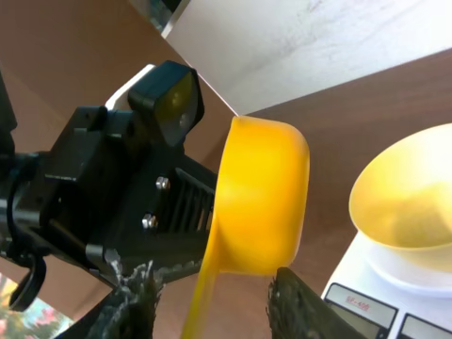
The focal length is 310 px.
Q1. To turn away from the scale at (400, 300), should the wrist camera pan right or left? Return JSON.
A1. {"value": "left"}

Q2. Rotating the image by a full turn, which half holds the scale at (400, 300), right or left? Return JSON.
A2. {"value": "right"}

